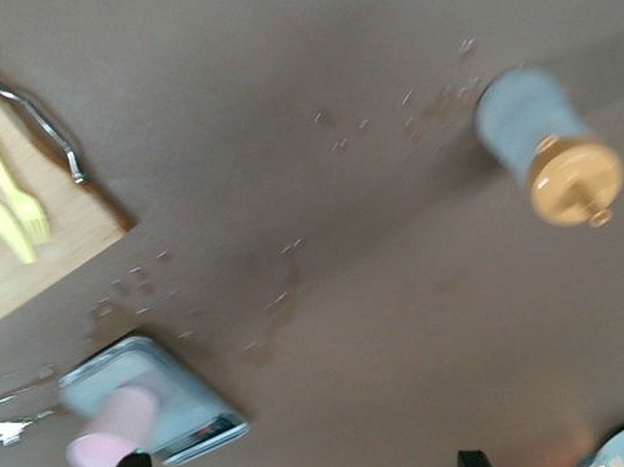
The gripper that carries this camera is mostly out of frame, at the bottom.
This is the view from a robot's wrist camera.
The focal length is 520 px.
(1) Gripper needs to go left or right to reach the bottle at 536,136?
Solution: right
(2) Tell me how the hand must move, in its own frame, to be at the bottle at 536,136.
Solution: right: 14.5 centimetres, up: 12.9 centimetres and forward: 19.9 centimetres
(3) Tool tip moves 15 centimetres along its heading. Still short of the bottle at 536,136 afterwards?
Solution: yes
